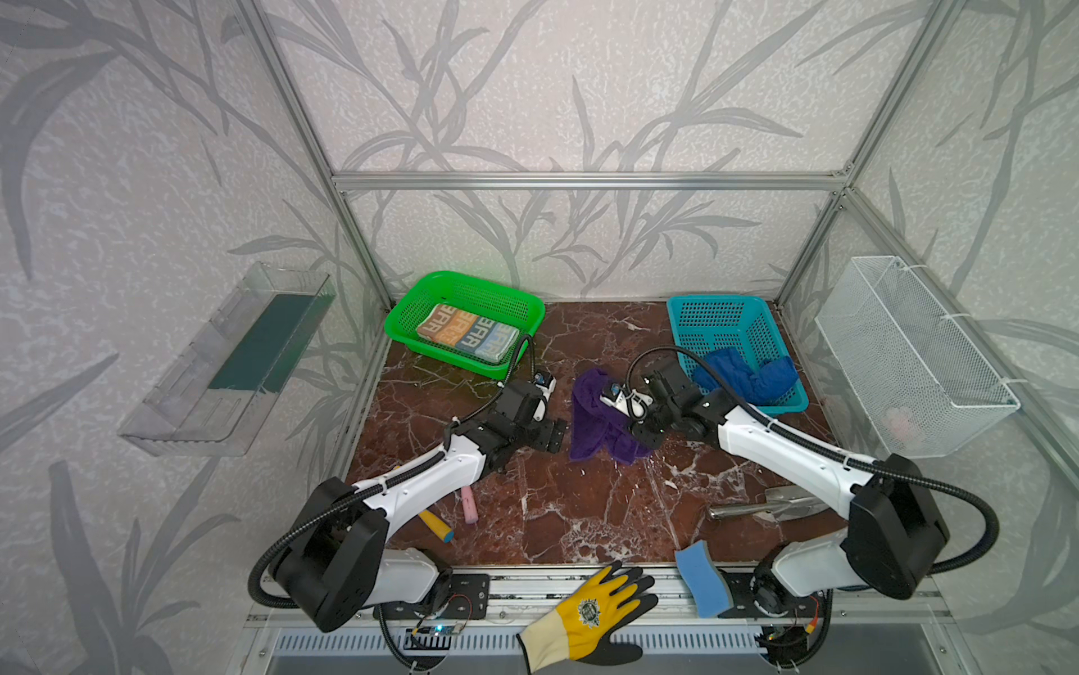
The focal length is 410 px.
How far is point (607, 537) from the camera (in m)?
0.825
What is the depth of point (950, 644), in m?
0.714
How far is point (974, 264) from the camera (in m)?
0.698
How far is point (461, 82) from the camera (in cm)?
83.0
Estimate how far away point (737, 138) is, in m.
0.921
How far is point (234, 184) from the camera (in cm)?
71.5
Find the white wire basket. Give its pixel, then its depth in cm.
(927, 375), 63.4 cm
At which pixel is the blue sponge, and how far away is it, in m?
(707, 586), 0.727 m
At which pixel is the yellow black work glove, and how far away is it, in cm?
(583, 629), 69.9 cm
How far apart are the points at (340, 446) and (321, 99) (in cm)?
76.1
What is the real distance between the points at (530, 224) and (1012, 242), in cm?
91.4
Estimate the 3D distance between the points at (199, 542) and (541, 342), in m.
0.772
